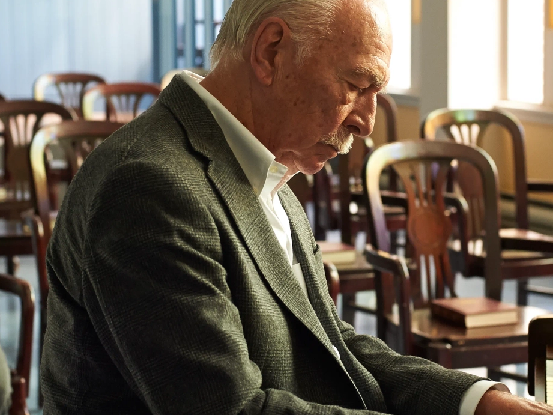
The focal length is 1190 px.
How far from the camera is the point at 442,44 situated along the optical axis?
23.9ft

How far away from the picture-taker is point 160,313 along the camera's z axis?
138 centimetres

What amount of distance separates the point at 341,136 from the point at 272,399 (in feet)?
1.35

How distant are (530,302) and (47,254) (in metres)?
4.19

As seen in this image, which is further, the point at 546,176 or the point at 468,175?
the point at 546,176

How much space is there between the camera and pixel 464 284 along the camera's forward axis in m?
5.92

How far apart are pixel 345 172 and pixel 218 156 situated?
3189 mm

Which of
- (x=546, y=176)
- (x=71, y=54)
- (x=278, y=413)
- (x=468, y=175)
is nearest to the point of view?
(x=278, y=413)

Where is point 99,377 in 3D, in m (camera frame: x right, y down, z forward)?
(-0.22, 0.21, 1.48)

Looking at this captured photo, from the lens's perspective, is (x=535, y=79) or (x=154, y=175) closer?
(x=154, y=175)

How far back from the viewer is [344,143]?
1.66m

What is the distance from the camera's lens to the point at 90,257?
1420 millimetres

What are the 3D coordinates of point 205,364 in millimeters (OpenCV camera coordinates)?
(-82, 181, 1375)

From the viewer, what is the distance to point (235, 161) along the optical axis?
5.16 feet

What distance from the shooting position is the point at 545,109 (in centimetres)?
670

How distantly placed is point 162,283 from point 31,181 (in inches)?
111

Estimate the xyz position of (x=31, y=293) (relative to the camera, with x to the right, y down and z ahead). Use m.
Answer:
(-0.60, 0.21, 2.92)

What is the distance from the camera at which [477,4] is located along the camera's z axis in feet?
23.7

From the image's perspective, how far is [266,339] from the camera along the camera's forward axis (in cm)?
150

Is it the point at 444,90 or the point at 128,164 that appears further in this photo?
the point at 444,90

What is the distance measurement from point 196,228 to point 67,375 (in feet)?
0.86

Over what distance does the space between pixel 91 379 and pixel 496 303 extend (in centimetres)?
213

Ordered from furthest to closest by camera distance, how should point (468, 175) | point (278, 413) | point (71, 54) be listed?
point (71, 54)
point (468, 175)
point (278, 413)
